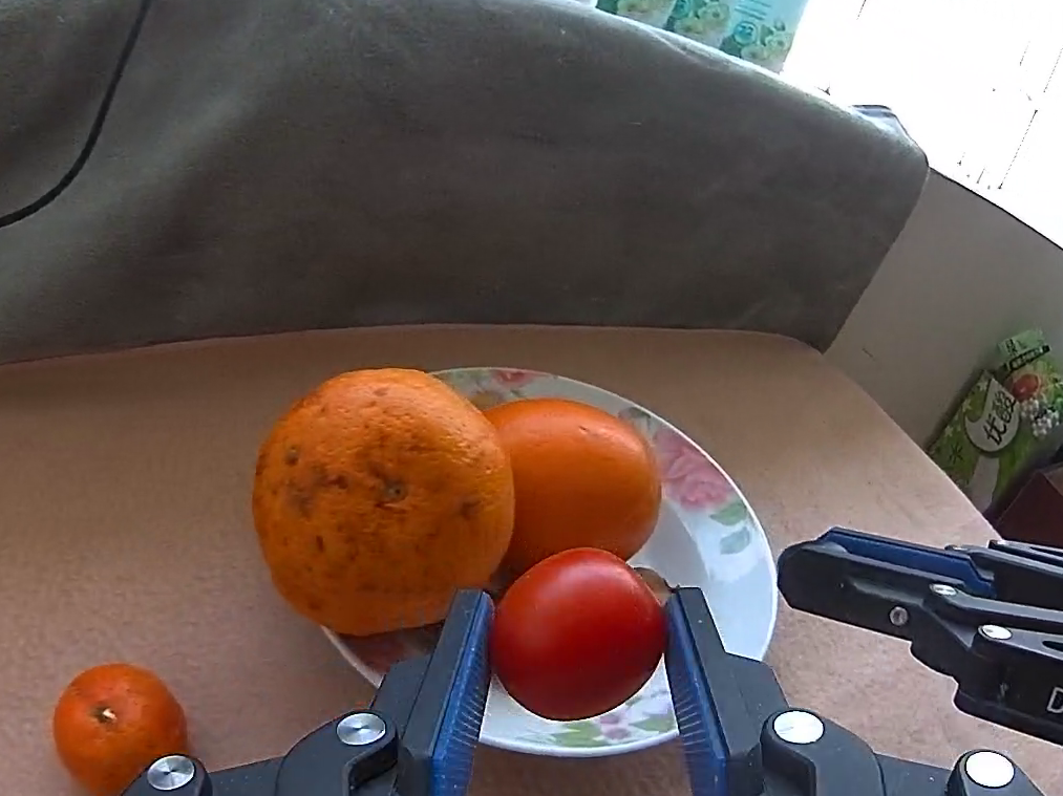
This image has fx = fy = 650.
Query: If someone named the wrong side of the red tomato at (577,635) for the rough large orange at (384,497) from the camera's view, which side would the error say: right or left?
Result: right
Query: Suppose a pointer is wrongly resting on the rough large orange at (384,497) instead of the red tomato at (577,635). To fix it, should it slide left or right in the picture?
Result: right
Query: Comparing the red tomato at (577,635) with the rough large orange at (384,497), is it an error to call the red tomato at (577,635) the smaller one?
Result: no
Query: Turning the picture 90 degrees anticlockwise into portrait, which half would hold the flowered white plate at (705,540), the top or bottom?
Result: top
